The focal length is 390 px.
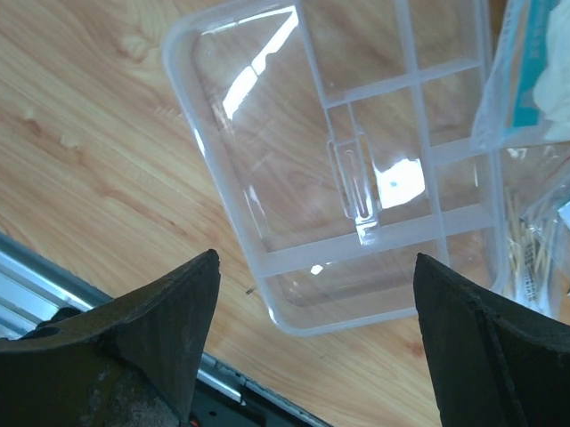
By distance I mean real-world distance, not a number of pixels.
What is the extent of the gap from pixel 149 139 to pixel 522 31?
8.31 inches

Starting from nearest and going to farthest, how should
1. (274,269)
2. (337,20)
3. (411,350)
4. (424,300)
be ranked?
(424,300) → (337,20) → (274,269) → (411,350)

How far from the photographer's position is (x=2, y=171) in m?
0.262

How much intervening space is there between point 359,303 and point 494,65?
0.583 feet

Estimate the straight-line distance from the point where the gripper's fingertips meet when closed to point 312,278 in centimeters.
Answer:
12.8

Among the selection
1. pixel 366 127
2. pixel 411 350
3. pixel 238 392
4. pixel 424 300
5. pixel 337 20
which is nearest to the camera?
pixel 424 300

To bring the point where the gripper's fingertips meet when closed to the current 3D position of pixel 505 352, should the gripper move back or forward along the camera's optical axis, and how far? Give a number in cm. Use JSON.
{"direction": "back", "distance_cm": 7.5}

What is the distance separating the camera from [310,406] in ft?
1.093

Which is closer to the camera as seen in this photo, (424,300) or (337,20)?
(424,300)

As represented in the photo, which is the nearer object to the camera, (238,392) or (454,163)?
(454,163)

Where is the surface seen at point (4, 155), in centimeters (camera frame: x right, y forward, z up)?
(-17.6, 25.6, 3.7)

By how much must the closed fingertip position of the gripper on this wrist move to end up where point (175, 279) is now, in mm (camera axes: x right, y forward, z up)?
(-43, -36, 0)

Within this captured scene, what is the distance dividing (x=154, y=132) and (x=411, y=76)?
15.4 centimetres

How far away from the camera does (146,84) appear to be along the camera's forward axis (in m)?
0.227

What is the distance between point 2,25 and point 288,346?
0.273 meters

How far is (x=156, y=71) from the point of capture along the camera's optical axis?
0.732 ft

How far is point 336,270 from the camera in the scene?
26.9cm

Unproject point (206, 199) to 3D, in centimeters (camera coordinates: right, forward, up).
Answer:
(-5.1, 25.5, 0.9)

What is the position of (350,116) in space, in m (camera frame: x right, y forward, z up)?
(0.038, 0.222, 0.056)

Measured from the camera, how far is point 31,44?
0.225 m

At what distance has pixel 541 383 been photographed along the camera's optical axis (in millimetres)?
61

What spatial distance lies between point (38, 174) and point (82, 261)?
6.6cm

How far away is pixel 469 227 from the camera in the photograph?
0.243 metres

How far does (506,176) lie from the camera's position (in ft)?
0.741

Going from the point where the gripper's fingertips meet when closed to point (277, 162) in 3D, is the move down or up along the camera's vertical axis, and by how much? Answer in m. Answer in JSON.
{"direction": "up", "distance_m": 0.050}

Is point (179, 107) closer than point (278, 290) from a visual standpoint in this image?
Yes

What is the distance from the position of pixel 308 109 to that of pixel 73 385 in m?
0.188
